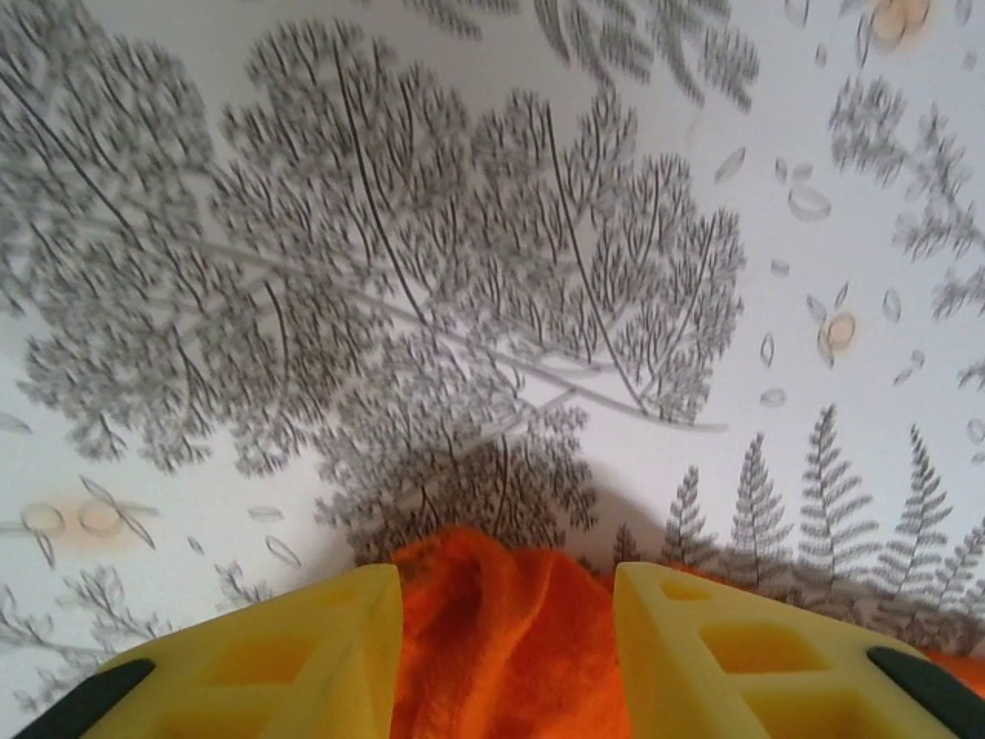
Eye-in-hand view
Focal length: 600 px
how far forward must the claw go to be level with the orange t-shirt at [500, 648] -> 0.8 cm from the fingertips.
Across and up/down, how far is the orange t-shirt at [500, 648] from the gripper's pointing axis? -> It's 0.1 cm to the left and 2.3 cm down in the gripper's frame.
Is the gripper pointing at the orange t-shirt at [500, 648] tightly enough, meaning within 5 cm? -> yes
